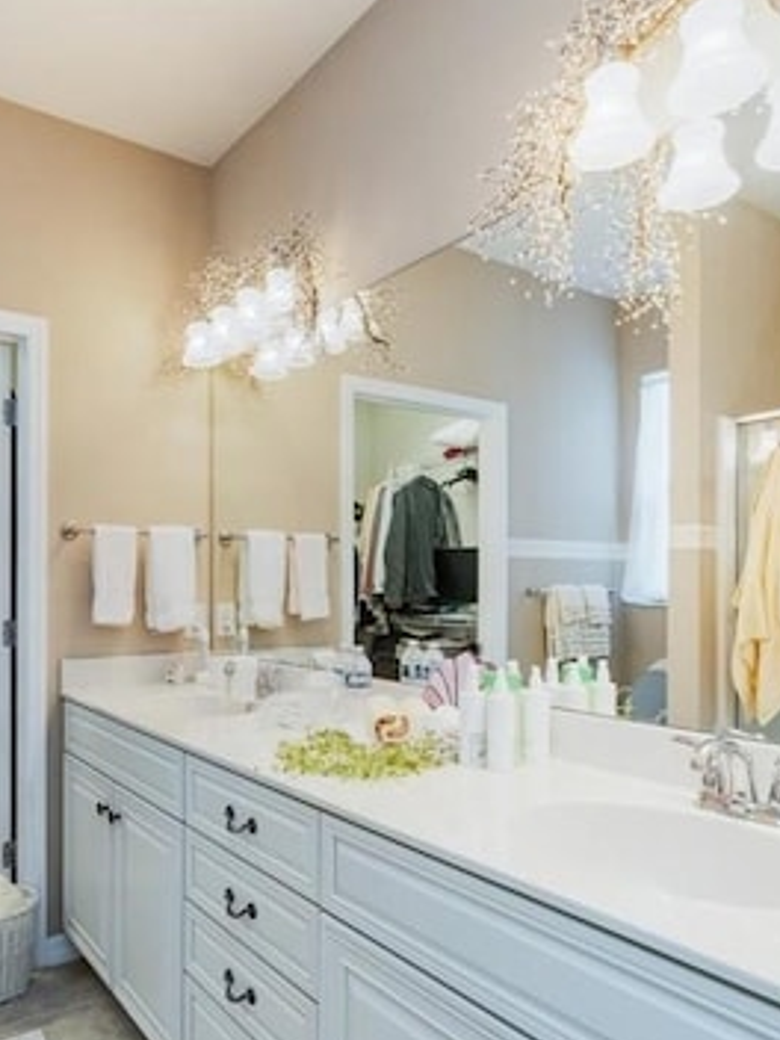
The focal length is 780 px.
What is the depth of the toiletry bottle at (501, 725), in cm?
155.8
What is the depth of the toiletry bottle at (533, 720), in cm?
160.5
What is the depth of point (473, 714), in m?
1.592
